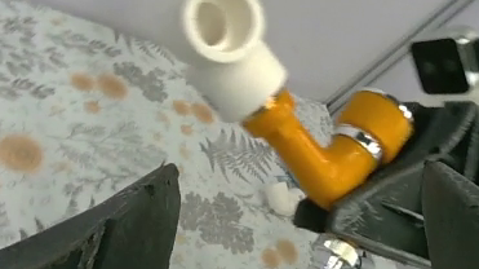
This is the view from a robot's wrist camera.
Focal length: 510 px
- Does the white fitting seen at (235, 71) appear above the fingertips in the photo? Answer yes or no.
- Yes.
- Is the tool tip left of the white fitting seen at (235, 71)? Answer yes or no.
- No
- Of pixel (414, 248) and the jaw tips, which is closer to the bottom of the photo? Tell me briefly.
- Pixel (414, 248) is nearer the bottom of the photo than the jaw tips.
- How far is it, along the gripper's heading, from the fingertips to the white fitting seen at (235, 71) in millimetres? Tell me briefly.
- The axial distance from the jaws to the white fitting seen at (235, 71) is 67 millimetres.
